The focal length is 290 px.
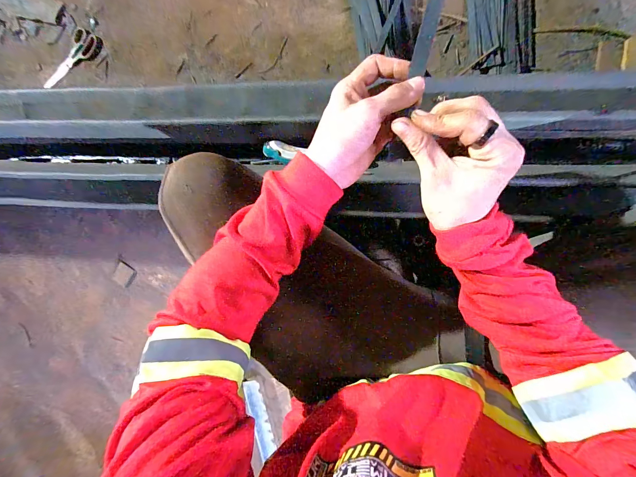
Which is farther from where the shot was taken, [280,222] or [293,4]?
[293,4]

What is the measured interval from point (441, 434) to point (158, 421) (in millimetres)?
227

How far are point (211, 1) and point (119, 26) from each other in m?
0.278

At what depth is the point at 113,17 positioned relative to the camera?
0.786m

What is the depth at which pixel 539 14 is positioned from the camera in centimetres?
67.0

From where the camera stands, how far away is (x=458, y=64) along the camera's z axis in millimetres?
669

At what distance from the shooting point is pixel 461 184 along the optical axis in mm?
226

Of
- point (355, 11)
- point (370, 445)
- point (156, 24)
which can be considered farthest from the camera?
point (156, 24)

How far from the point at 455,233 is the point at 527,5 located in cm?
73.1

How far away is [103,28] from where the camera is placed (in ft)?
2.598

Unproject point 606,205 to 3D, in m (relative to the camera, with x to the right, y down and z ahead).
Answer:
(0.388, -0.044, 0.384)

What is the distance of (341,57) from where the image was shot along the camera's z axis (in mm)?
699

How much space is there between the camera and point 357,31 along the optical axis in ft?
2.234

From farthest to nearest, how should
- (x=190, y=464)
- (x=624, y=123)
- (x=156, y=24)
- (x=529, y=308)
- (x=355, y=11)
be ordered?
1. (x=156, y=24)
2. (x=355, y=11)
3. (x=624, y=123)
4. (x=529, y=308)
5. (x=190, y=464)

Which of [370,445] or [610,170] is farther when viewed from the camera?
[610,170]

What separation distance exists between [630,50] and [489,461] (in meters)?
0.865

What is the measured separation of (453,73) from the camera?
673 millimetres

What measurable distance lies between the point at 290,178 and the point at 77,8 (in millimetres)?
1021

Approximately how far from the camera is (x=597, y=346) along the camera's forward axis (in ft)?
0.828

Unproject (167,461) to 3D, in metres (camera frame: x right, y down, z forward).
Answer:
(-0.096, 0.142, 0.182)

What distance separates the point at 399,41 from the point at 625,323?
67.1cm

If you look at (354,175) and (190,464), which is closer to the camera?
(190,464)

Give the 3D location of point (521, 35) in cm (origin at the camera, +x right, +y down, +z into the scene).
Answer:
(45.3, -45.3, 63.7)
